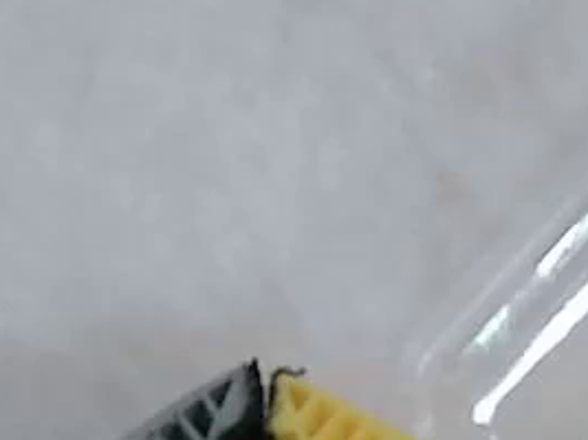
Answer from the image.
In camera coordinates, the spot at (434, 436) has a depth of 5 inches.
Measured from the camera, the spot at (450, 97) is 6 inches away.
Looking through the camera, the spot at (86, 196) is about 6 inches away.
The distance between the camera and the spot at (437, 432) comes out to 5 inches.
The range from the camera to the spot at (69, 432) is 6 inches.
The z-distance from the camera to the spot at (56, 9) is 6 inches.
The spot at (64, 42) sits 6 inches from the camera.
